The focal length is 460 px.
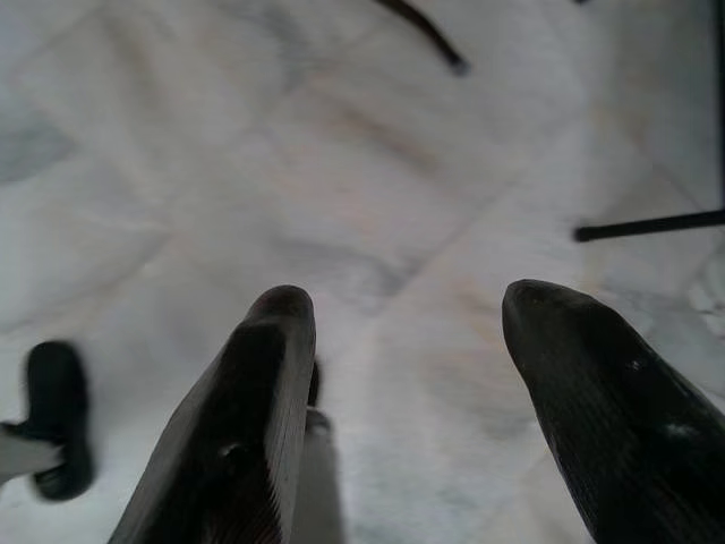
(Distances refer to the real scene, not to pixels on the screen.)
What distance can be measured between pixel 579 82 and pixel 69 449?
3.187 ft

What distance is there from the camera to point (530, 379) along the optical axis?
0.293 feet

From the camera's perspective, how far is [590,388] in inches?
2.57

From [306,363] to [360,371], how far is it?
22.42 inches

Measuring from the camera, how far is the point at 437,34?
729 millimetres

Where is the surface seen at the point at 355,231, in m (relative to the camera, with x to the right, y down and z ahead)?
(-0.013, -0.050, 0.678)

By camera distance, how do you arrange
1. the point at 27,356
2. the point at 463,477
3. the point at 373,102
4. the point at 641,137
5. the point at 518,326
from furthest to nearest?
the point at 641,137 → the point at 373,102 → the point at 463,477 → the point at 27,356 → the point at 518,326

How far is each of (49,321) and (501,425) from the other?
25.00 inches

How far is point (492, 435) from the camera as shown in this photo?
0.659m

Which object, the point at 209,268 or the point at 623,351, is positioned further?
the point at 209,268

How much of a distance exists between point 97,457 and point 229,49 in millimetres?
617

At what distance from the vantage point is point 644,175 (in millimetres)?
824

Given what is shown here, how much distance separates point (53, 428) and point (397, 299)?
1.517 feet

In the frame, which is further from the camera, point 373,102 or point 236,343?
point 373,102

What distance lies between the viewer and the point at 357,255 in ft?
2.200

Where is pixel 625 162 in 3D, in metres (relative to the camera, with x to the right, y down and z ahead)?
(0.474, -0.186, 0.822)

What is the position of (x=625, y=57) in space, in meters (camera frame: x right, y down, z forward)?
(0.483, -0.384, 0.837)

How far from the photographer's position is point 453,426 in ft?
2.139

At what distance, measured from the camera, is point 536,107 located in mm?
810

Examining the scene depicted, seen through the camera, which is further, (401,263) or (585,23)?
(585,23)

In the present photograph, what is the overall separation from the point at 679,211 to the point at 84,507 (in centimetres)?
103.8

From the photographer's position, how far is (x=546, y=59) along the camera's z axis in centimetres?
82.0

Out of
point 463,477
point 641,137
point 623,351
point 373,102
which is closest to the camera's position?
point 623,351
